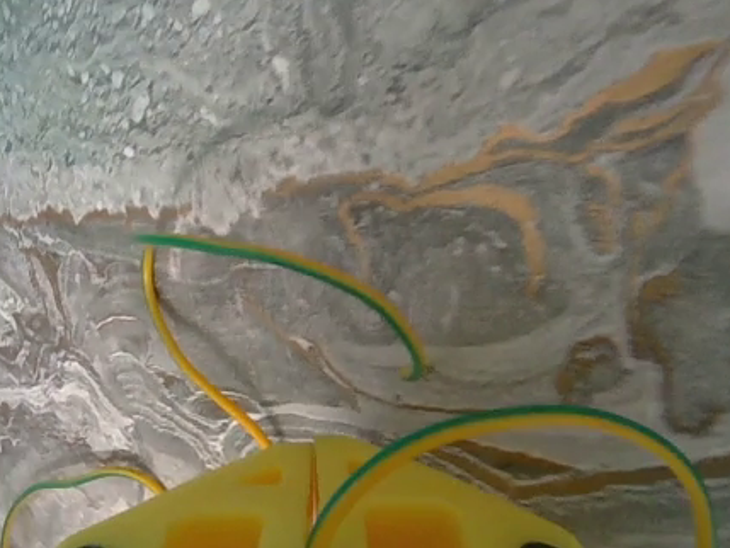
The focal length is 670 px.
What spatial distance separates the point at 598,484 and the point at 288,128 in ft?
0.21

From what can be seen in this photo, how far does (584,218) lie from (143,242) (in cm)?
7.9

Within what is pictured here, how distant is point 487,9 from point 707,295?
41 mm

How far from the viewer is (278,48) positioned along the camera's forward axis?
0.10 meters

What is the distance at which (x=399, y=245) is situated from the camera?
9.3 cm

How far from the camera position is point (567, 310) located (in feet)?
0.27

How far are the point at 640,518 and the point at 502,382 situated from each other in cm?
2.2

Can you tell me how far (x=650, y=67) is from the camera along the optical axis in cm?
7.2

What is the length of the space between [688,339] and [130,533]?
63 mm

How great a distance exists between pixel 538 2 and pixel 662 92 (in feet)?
0.06

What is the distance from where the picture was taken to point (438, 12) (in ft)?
0.27

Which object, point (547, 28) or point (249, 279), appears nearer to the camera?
point (547, 28)

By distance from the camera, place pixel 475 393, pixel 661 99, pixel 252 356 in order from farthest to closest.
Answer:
pixel 252 356 > pixel 475 393 > pixel 661 99

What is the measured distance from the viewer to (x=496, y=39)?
0.08 meters

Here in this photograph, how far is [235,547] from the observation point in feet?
0.24

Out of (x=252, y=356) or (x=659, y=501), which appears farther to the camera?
(x=252, y=356)

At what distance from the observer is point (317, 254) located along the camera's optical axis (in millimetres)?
101

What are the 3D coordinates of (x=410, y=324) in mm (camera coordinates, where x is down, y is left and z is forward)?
(7, -6, 95)

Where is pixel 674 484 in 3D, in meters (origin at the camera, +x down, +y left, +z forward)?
(0.024, -0.035, 0.082)

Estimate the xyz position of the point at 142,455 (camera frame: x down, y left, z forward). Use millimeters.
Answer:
(37, 46, 136)

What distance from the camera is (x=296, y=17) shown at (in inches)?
3.67

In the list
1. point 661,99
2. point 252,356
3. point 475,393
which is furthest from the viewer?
point 252,356

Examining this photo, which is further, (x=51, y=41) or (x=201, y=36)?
(x=51, y=41)
